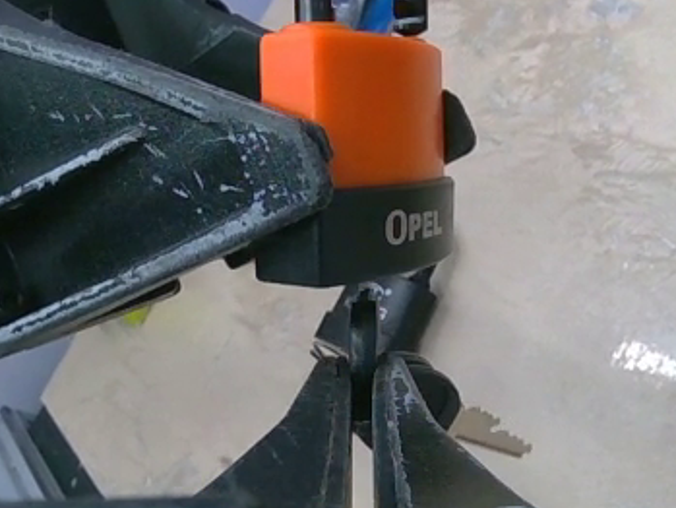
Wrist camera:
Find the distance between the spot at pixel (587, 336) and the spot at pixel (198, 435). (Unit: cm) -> around 26.8 cm
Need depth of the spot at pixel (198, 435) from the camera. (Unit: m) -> around 0.492 m
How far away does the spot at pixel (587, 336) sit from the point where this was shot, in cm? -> around 33.5 cm
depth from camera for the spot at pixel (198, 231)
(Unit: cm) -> around 12.5 cm
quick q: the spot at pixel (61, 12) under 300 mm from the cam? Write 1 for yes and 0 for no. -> 1
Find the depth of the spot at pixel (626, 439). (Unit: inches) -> around 12.0 in
